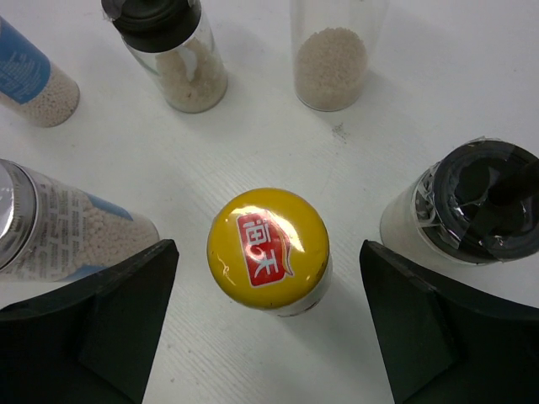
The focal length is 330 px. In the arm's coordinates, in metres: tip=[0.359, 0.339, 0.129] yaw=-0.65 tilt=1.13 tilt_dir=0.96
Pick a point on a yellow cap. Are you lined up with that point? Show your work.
Yellow cap: pixel (268, 240)
Where the gripper would land, going straight down: (266, 247)
Offset right in the picture ~ 0.006 m
Offset up in the picture ~ -0.007 m (as if seen from straight overhead; perspective puts the point's pixel above the landing spot)
Picture right, in the arm's axes = (cos(yaw), sin(yaw)) = (cos(-0.65), sin(-0.65)) = (0.796, -0.605)
Picture up, in the arm's axes = (-sin(yaw), cos(yaw)) = (0.605, 0.796)
Move = offset right * picture right + offset up * picture up = 0.006 * (0.796, -0.605) + (-0.007) * (0.605, 0.796) = (0.001, -0.009) m
Target = tip + move = (0.359, 0.339) + (0.001, -0.009) = (0.360, 0.330) m
Length of the move = sqrt(0.001**2 + (-0.009)**2) = 0.009 m
Lined up (within 0.02 m)? 0.009 < 0.02, so yes
